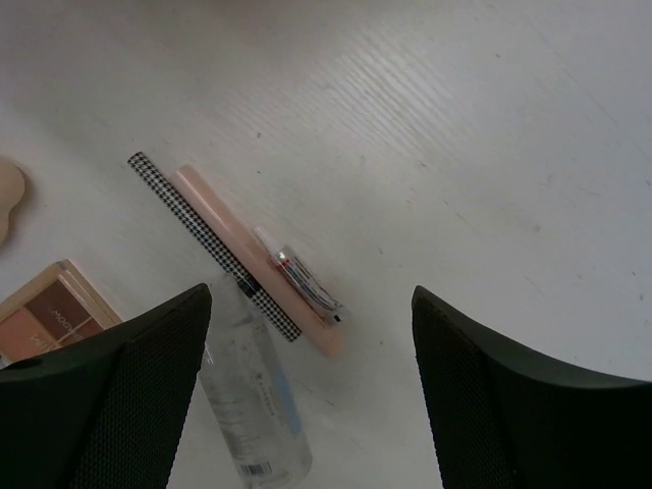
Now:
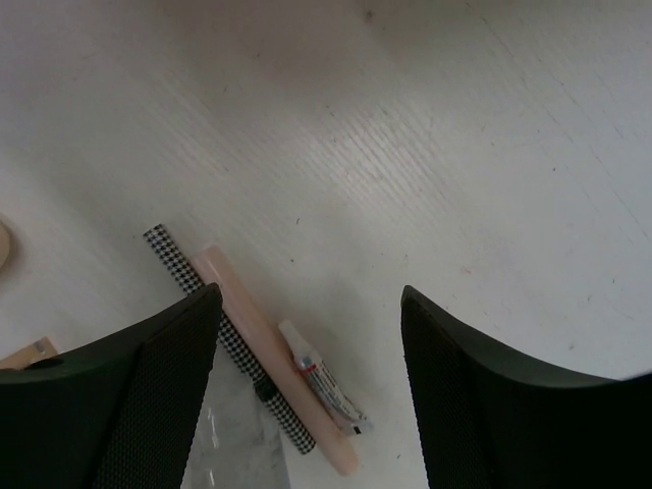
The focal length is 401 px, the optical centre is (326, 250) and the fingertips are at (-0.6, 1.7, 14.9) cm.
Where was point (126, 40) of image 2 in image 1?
out of view
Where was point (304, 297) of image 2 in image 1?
[271, 202]
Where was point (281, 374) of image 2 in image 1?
[261, 271]
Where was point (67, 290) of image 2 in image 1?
[76, 218]
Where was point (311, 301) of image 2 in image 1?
[278, 204]
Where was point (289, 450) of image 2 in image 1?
[279, 339]
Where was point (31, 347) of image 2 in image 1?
[55, 267]
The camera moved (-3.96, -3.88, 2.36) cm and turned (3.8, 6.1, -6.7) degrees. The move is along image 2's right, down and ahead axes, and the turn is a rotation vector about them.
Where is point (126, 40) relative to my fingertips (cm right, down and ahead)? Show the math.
Same point in image 1: out of view, so can't triangulate
Depth by eye: about 16.5 cm
Right of the camera: about -8.3 cm
Down from the camera: about -8.8 cm
Offset = (right, down, depth) - fingertips = (-8.3, -8.8, 16.5) - (-0.6, 1.7, 14.9) = (-7.7, -10.5, 1.6) cm
Between the fingers? no
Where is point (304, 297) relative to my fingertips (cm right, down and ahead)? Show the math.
Same point in image 1: (271, 202)
Lens distortion: small
Corrected for the turn = (271, 202) rotated by (-3.8, -6.1, 6.7) degrees = (232, 219)
Shift in y = 219 - 297 = -78 px
Pixels from centre = 219 - 250 = -31 px
Depth = (focal length * move down - pixels from centre * move ahead) / shift = (401 * (-3.88) - (-31) * 2.36) / (-78) = (-1555.88 - (-73.16)) / (-78) = -1482.72 / (-78) = 19.0 cm
Right of the camera = (x - centre x) * depth / focal length = (304 - 326) * 19.0 / 401 = -1.0 cm
Down from the camera = (y - centre y) * depth / focal length = (297 - 250) * 19.0 / 401 = 2.2 cm
Offset = (right, down, depth) - fingertips = (-1.0, 2.2, 19.0) - (-0.6, 1.7, 14.9) = (-0.4, 0.5, 4.1) cm
Between the fingers? no
